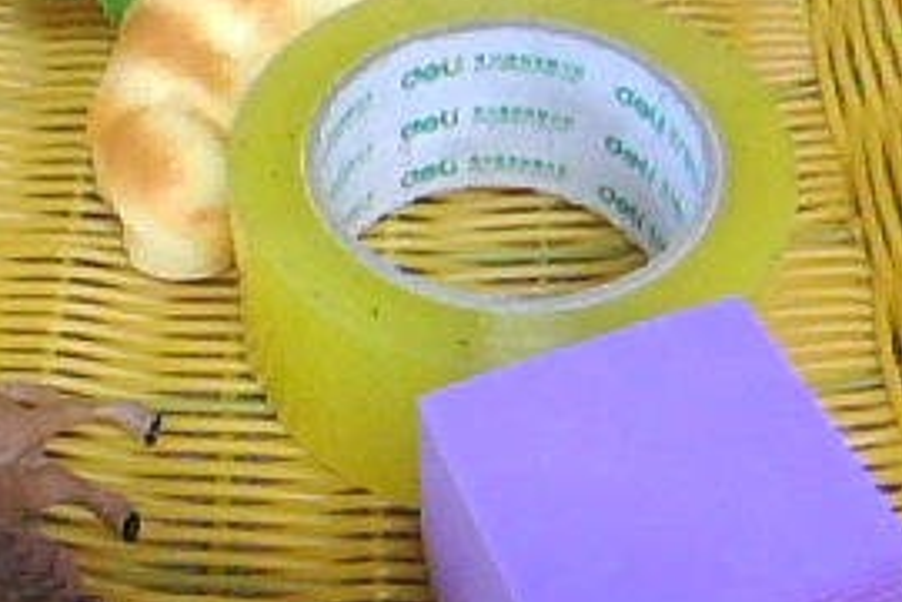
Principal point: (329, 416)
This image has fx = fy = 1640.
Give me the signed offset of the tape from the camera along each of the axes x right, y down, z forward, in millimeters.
(48, -71, 352)
